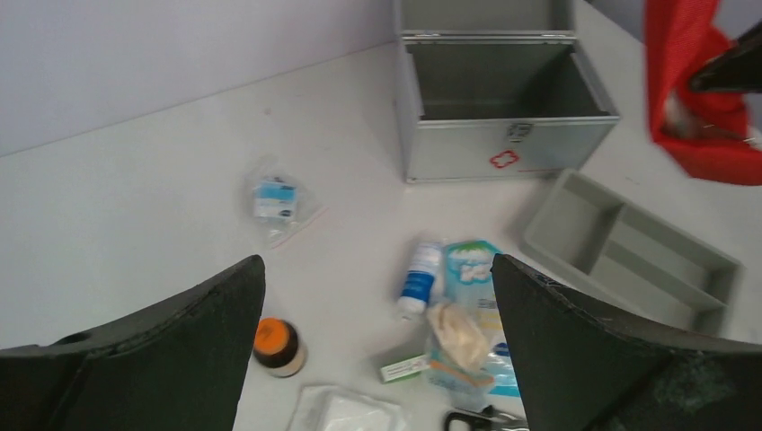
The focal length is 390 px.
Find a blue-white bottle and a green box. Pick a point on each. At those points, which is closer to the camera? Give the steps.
Blue-white bottle: pixel (420, 277), depth ≈ 43.1 cm
Green box: pixel (403, 368), depth ≈ 37.9 cm
Comparison: 37.9 < 43.1
Closer to the camera: green box
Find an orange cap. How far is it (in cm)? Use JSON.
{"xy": [279, 346], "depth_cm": 32.7}
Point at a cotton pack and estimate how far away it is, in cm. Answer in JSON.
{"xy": [473, 264], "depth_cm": 45.8}
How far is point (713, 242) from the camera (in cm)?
51.5
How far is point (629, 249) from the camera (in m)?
0.475
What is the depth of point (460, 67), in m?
0.561
